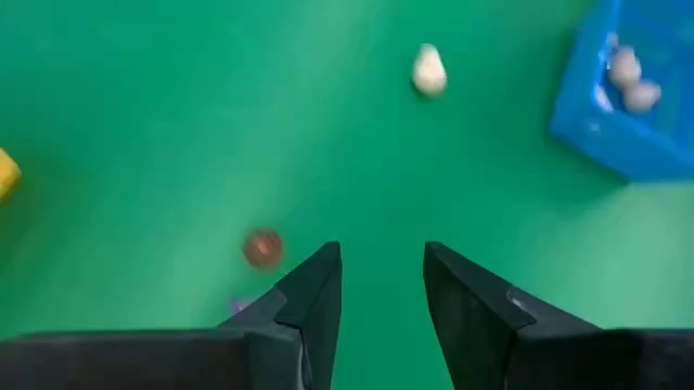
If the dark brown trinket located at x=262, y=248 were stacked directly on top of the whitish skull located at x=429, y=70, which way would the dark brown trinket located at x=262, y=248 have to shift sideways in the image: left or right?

right

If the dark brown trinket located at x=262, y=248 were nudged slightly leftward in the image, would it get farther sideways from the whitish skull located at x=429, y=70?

yes

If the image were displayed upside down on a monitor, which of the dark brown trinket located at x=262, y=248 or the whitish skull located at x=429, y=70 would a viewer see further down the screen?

the whitish skull

